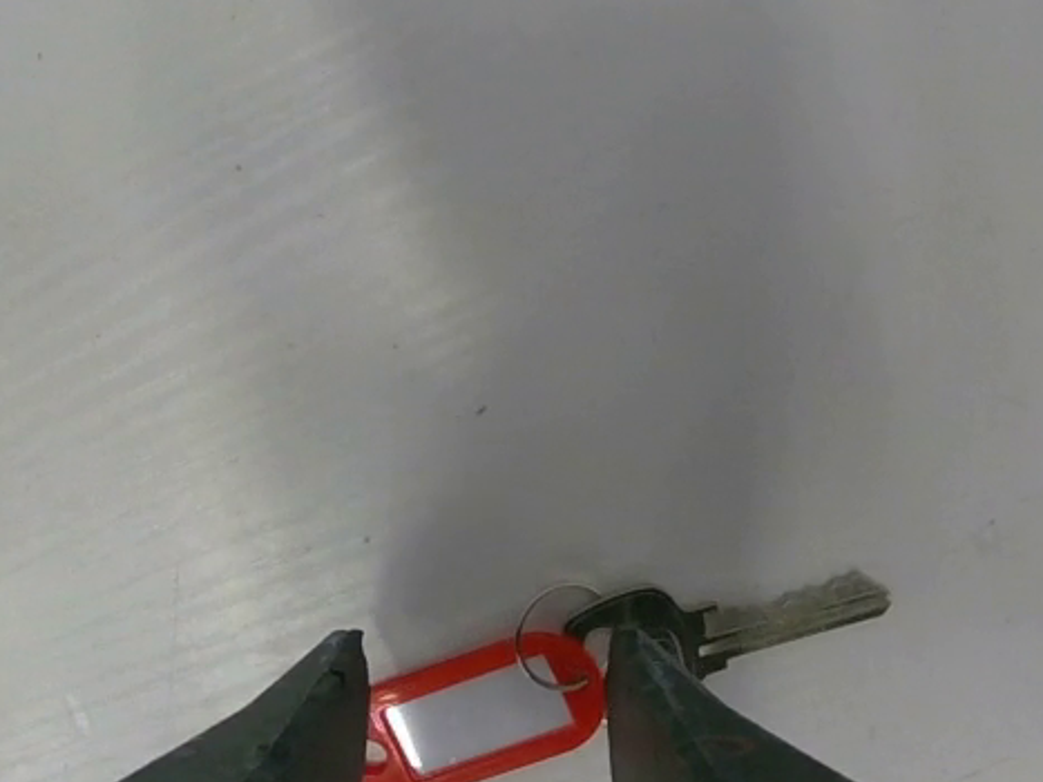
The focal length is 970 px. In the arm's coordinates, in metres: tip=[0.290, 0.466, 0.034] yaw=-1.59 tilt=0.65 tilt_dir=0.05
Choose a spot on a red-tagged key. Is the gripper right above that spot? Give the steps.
Red-tagged key: pixel (467, 725)
Going straight down, the gripper lands at: (489, 622)
Offset right in the image ≈ -0.004 m
Offset up in the image ≈ -0.019 m
Image right, in the arm's axes = (cos(yaw), sin(yaw)) = (cos(-1.59), sin(-1.59)) = (-0.019, -1.000)
Image up, in the arm's axes = (-sin(yaw), cos(yaw)) = (1.000, -0.019)
Move = offset right × image right + offset up × image up = -0.004 × (-0.019, -1.000) + (-0.019) × (1.000, -0.019) = (-0.019, 0.004) m
New position = tip + move = (0.290, 0.466) + (-0.019, 0.004) = (0.271, 0.470) m
Length of the move = √((-0.019)² + 0.004²) = 0.019 m
Lined up (within 0.02 m)? 0.019 < 0.02, so yes
